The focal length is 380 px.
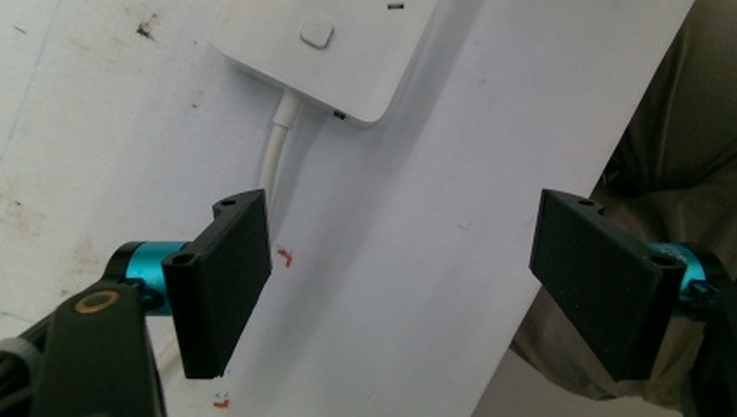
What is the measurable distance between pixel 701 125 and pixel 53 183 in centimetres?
52.1

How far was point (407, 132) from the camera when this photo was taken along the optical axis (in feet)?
0.679

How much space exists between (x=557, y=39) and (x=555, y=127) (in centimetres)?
4.8

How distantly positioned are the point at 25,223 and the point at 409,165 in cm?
20.6

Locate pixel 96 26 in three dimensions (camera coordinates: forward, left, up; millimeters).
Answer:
(186, 136, 91)

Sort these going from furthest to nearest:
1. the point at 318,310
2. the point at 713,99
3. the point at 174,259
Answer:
the point at 713,99, the point at 318,310, the point at 174,259

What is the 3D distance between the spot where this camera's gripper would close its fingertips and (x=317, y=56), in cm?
9.7

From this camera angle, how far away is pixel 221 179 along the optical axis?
0.202 metres

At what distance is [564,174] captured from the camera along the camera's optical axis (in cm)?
21.8

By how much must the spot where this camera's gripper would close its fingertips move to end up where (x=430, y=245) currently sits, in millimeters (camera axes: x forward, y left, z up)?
(106, -25, -20)

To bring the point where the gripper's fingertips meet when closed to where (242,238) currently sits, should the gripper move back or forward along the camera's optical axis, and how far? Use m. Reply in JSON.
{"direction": "back", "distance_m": 0.022}

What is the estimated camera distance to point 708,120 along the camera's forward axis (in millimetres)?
361

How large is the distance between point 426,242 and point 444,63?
99 mm

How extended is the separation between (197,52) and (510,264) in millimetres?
208

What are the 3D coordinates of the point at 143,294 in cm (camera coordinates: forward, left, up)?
(7.7, 4.6, -1.8)

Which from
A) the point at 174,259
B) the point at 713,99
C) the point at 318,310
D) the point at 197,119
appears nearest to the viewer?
the point at 174,259

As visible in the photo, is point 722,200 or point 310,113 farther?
point 722,200

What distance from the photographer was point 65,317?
0.061m

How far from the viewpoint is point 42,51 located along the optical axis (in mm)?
186

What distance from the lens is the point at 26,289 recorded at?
0.201m

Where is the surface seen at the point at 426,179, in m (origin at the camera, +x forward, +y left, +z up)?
(0.212, -0.032, 0.016)

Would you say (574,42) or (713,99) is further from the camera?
(713,99)

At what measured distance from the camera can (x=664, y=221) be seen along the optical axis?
395 mm

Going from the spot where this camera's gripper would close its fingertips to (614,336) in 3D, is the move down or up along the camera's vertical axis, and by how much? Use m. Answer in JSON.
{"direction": "down", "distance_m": 0.024}

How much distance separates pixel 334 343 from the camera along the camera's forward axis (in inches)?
8.69

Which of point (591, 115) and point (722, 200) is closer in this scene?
point (591, 115)

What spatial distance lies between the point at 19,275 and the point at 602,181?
558mm
